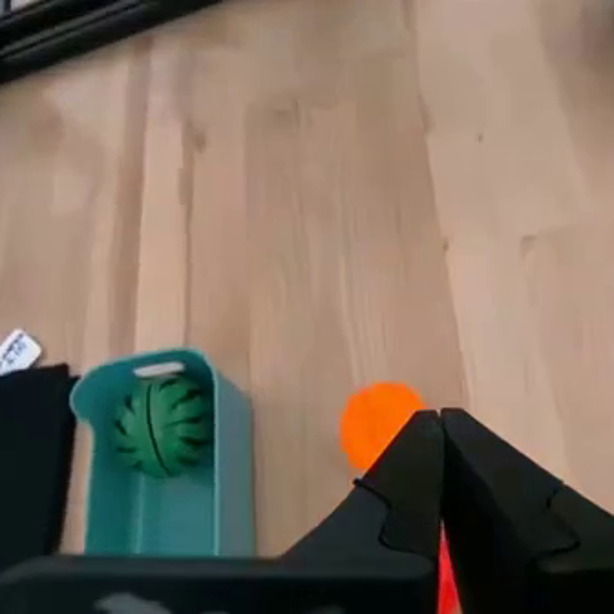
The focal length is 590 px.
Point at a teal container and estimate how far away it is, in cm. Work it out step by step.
Pixel: (176, 518)
Opposite edges: (91, 459), (250, 450)
Size in pixels = √((250 - 91)² + (459 - 450)²) = 159 px
Actual size ≈ 10.2 cm
Distance from the camera = focal length × actual size / size in pixels = 590 × 10.2 / 159 = 37.8 cm
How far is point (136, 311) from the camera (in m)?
0.44
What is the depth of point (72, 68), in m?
0.57
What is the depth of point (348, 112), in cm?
44.7
